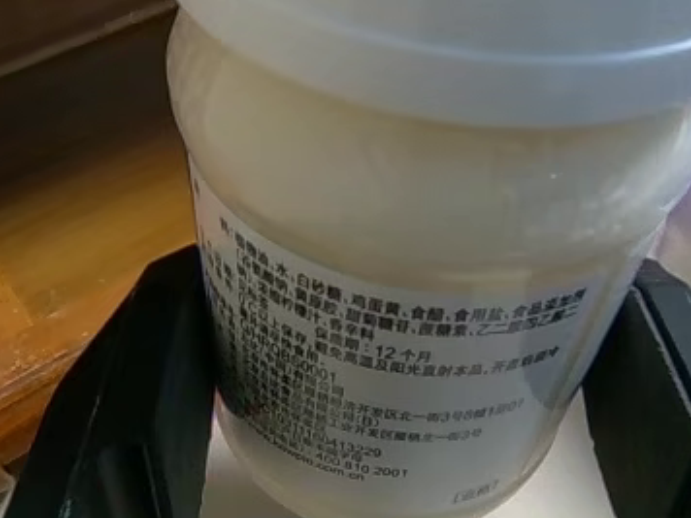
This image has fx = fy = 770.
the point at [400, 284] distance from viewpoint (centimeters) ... 6.6
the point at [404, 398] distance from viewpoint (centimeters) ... 7.7
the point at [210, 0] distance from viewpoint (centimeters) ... 5.8
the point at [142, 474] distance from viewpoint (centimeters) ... 7.3
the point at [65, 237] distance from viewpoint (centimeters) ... 18.3
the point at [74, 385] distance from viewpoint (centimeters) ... 7.6
